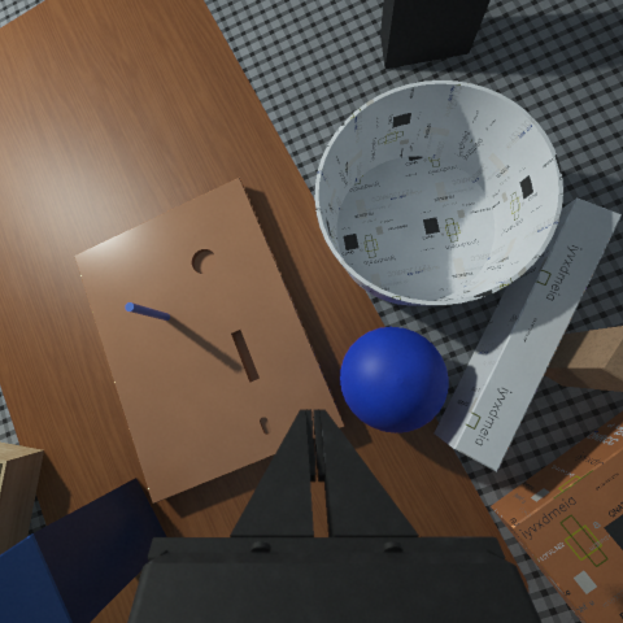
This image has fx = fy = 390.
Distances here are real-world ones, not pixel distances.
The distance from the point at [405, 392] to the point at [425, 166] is 176 millimeters.
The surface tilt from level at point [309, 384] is 0°.
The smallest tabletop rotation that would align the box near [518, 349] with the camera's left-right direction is 62°.
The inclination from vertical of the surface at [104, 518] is 0°.
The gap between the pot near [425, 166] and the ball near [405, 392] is 15 millimeters.
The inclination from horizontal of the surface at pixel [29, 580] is 0°.
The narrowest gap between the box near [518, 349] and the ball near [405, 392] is 12 millimeters.
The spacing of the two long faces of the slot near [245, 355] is 8 millimeters.
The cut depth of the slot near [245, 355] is 9 millimeters.
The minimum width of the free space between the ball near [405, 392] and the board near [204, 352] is 12 millimeters.
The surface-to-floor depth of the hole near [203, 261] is 6 millimeters.
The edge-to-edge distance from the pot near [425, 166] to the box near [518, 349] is 12 millimeters.
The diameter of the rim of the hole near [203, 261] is 20 millimeters.
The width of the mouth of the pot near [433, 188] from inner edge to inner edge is 132 millimeters.
